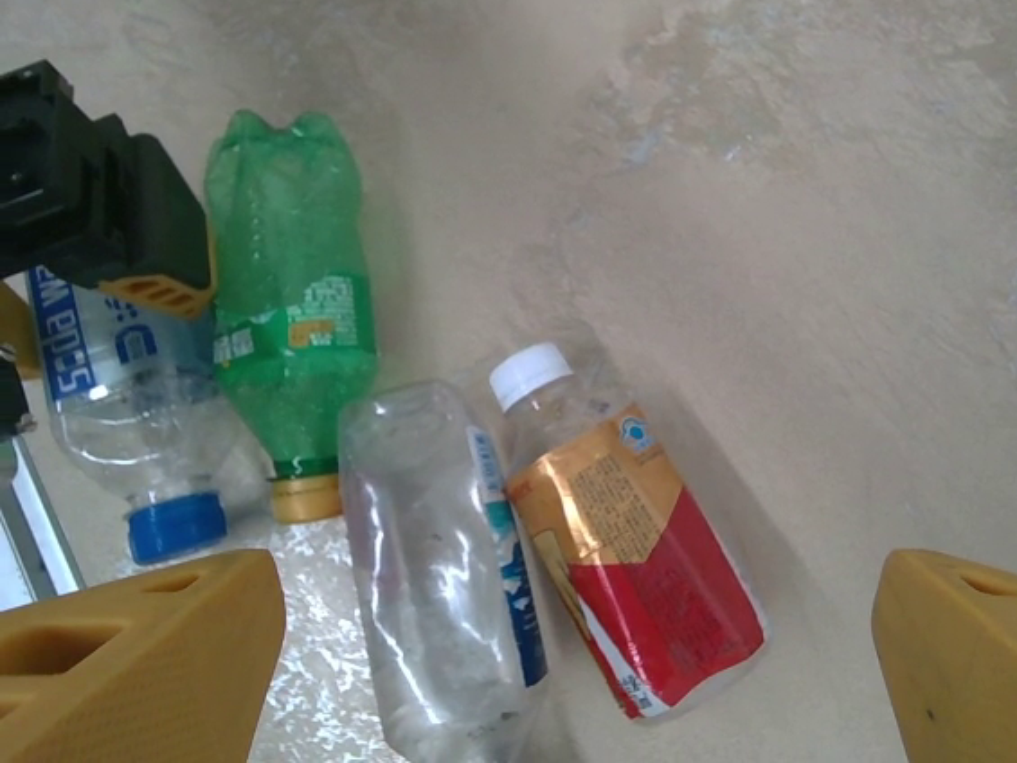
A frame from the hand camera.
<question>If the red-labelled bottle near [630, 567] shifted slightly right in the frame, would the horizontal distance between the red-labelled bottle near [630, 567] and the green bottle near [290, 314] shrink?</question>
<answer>no</answer>
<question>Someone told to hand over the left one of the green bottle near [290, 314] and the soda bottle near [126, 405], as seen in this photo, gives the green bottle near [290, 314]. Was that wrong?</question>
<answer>yes</answer>
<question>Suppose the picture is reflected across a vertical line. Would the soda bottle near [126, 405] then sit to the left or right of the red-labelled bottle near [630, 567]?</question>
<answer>right</answer>
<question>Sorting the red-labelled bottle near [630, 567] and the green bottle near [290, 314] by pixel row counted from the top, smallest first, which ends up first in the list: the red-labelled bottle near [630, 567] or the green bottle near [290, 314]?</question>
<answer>the green bottle</answer>
